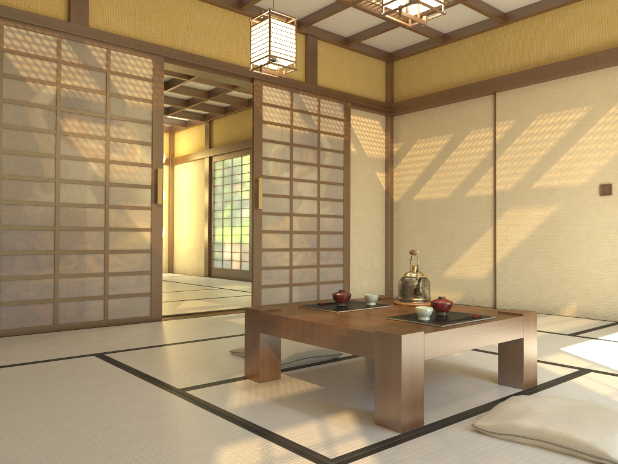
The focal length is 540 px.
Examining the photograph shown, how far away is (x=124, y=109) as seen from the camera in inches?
172

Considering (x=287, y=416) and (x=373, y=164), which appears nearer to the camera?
(x=287, y=416)

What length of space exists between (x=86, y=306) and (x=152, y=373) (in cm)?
170

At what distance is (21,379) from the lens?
103 inches

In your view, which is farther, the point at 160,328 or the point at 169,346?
the point at 160,328

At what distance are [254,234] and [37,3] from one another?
2.59 metres

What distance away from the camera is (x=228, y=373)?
9.01ft

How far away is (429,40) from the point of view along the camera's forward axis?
612 cm

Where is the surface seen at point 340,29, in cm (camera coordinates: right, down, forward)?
(35, -221, 587)

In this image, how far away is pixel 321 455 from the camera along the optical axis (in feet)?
5.61

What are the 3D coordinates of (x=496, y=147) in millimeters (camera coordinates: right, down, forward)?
(1947, -878, 5544)

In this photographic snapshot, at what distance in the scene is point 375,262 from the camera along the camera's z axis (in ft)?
21.2

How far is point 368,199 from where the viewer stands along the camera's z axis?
6.40 m

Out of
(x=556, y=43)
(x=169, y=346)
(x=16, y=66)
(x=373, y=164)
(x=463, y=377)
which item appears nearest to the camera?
(x=463, y=377)

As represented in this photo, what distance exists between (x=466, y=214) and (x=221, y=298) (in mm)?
2957

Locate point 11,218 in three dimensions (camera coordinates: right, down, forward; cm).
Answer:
(-213, -10, 383)

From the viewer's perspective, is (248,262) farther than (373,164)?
Yes

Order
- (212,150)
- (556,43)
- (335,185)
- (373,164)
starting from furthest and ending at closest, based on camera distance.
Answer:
(212,150)
(373,164)
(335,185)
(556,43)

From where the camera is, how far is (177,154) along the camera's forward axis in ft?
36.0

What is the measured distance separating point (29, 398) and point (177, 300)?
374 cm

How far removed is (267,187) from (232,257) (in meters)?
4.29

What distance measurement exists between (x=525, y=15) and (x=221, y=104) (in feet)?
17.8

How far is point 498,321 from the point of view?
233 centimetres
